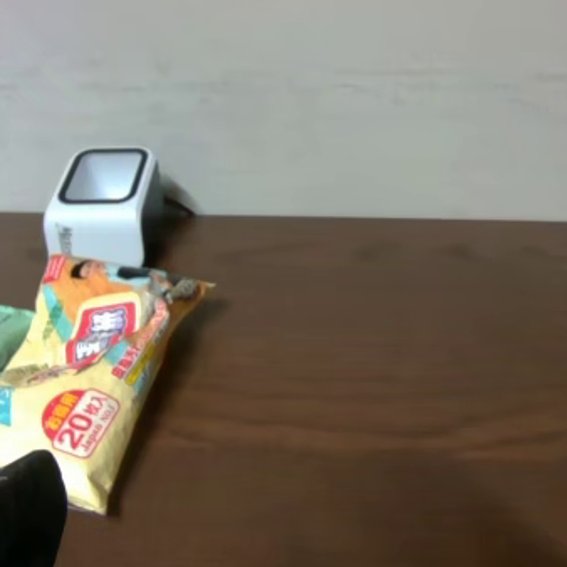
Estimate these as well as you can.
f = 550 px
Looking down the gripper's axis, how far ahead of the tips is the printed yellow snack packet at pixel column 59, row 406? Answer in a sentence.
The forward offset of the printed yellow snack packet at pixel column 59, row 406 from the gripper's fingertips along the gripper's pointing direction is 0.166 m.
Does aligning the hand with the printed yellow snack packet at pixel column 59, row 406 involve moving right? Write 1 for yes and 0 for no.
0
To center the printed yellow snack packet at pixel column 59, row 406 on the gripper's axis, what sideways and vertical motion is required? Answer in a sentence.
The in-plane displacement from the gripper axis to the printed yellow snack packet at pixel column 59, row 406 amounts to 0.145 m to the left and 0.102 m down.
